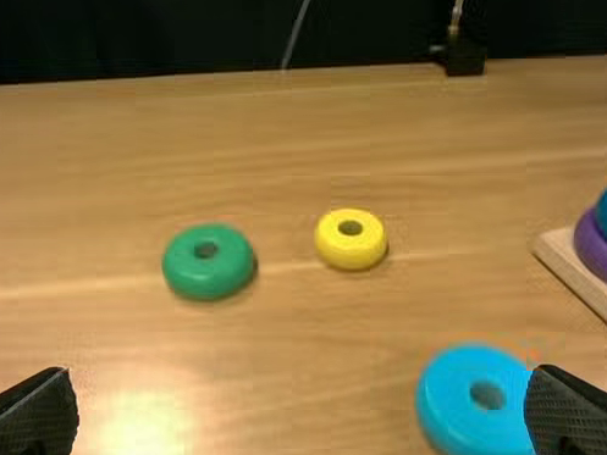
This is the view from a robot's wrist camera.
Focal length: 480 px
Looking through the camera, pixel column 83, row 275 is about 31 cm away.
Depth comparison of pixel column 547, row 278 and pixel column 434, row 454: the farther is pixel column 547, row 278.
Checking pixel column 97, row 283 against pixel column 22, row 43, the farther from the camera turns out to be pixel column 22, row 43.
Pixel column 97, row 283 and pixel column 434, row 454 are 22 cm apart.
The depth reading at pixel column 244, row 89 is 55 cm.
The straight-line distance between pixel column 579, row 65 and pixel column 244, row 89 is 43 cm.
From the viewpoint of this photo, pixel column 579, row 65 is 61 cm away.
